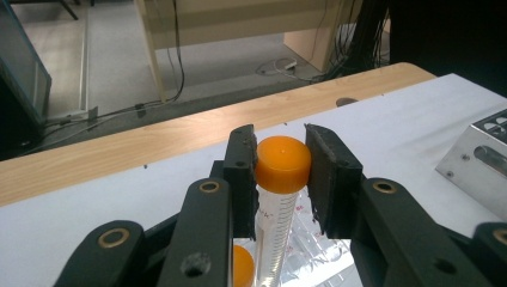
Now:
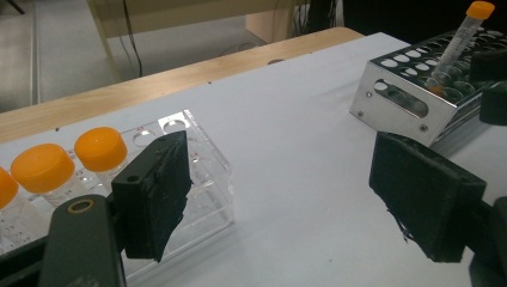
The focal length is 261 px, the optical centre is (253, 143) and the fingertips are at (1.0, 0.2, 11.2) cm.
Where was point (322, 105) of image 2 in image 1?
[404, 159]
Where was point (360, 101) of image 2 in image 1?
[452, 161]
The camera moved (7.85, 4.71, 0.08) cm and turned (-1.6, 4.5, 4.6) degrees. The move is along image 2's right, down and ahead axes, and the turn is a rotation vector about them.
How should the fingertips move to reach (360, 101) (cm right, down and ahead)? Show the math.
Match in image 1: (452, 161)
Lens distortion: small
Corrected for the turn = (452, 161) rotated by (1.6, -4.5, -4.6) degrees = (422, 139)
Disparity in x = 422 − 360 = 62 px
Pixels from centre = 422 − 253 = 169 px
Depth = (focal length × move right − pixels from centre × move ahead) / disparity = (261 × 7.85 − 169 × 0.08) / 62 = (2048.85 − 13.52) / 62 = 2035.33 / 62 = 32.8 cm
Right of the camera ≈ 13.6 cm
Down from the camera ≈ -5.4 cm
From the fingertips = (right, down, depth) − fingertips = (13.6, -5.4, 32.8) − (1.0, 0.2, 11.2) = (12.6, -5.6, 21.6) cm
If I closed now, would that point be between the fingertips? no
